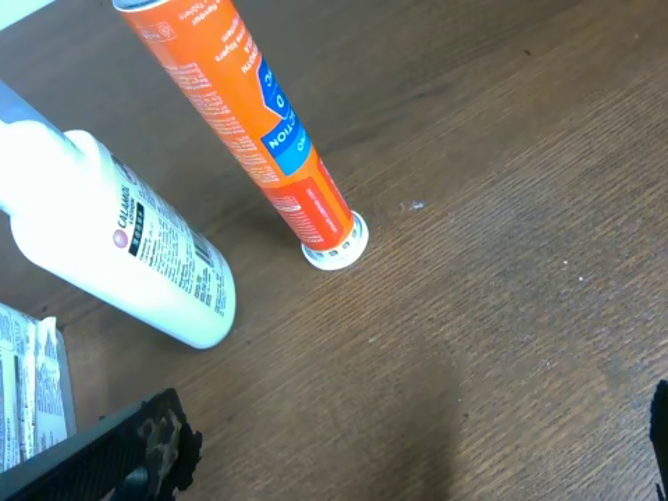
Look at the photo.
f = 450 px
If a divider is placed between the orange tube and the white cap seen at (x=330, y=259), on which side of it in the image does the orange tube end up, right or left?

Left.

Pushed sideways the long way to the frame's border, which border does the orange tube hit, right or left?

Right.

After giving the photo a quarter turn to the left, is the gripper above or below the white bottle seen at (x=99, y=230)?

Above.

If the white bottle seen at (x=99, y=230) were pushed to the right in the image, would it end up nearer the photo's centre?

Yes.

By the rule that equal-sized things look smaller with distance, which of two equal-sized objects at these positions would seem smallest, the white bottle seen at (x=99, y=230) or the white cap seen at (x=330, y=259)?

The white cap.

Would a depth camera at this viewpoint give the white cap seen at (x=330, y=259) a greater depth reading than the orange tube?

Yes.

